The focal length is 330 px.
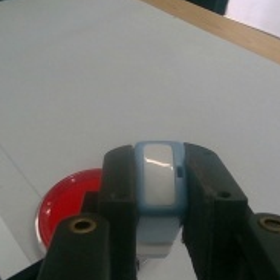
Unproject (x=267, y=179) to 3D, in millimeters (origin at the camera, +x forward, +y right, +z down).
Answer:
(254, 96, 30)

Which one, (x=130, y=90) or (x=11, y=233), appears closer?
(x=11, y=233)

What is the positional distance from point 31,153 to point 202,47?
0.807 ft

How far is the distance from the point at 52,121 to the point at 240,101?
18.0 cm

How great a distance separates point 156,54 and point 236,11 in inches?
59.36

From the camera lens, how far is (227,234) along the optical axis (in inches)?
2.94

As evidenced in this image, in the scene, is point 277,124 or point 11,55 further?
point 11,55

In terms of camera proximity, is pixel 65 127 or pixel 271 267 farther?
pixel 65 127

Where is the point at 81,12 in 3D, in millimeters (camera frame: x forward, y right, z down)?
(463, -81, -175)

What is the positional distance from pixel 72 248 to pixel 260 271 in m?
0.035

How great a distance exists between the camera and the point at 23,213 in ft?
0.730

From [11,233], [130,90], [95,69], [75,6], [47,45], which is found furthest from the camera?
[75,6]

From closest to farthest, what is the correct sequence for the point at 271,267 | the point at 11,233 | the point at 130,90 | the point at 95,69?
1. the point at 271,267
2. the point at 11,233
3. the point at 130,90
4. the point at 95,69

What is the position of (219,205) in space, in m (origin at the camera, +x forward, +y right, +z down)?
(0.073, 0.017, 0.015)

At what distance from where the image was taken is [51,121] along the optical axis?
0.966ft

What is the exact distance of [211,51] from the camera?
0.400 meters

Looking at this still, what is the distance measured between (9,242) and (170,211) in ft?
0.513

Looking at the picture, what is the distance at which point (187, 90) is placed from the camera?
33.8 cm

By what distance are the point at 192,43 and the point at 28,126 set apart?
0.229 metres

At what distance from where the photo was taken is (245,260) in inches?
2.80

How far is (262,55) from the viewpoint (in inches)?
17.01

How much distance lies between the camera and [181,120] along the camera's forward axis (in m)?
0.304

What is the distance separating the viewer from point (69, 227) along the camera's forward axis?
69mm
